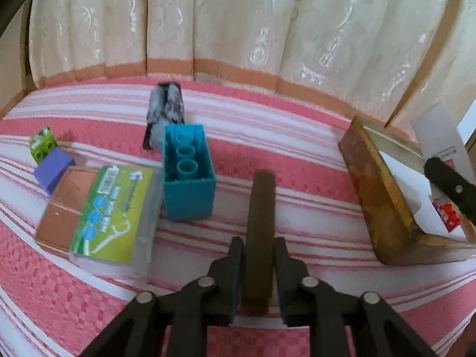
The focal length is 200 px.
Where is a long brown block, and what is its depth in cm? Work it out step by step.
Location: (261, 217)
Opposite edges: (245, 241), (273, 243)
Span in pixels = √((273 - 245)² + (243 - 241)²) = 28 px
True span ≈ 1.6 cm
Distance from the camera = focal length × true span / span in pixels = 200 × 1.6 / 28 = 11.4 cm
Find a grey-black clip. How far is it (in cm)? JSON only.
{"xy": [166, 112], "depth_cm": 13.7}
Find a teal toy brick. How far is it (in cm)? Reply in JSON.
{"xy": [187, 178], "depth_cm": 11.7}
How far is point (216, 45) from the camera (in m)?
0.279
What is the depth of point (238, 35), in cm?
25.6
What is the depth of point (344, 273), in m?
0.143
